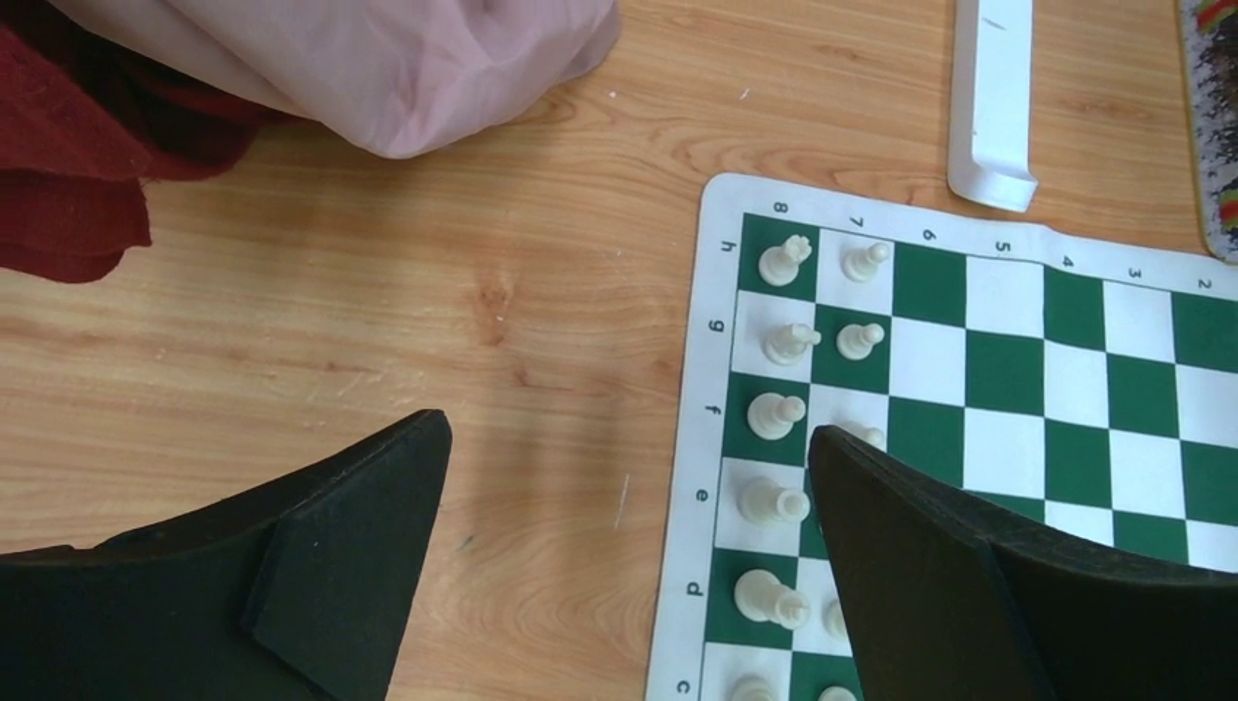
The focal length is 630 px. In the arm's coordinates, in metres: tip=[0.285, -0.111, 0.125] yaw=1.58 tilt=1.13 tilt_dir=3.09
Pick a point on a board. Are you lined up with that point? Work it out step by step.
Board: at (1046, 383)
Spot straight below the gripper: (592, 469)
Offset right in the picture ≈ 0.210 m
Offset up in the picture ≈ 0.045 m
Picture right, in the arm's axes = (cos(yaw), sin(yaw)) = (cos(1.58), sin(1.58)) = (-0.009, 1.000)
Picture up, in the arm's axes = (-sin(yaw), cos(yaw)) = (-1.000, -0.009)
Move = offset right · picture right + offset up · picture up = 0.210 · (-0.009, 1.000) + 0.045 · (-1.000, -0.009) = (-0.047, 0.210) m
Goal = tip + move = (0.285, -0.111) + (-0.047, 0.210) = (0.238, 0.099) m
Distance to move = √((-0.047)² + 0.210²) = 0.215 m
Lined up (within 0.02 m)? 0.215 ≥ 0.02, so no
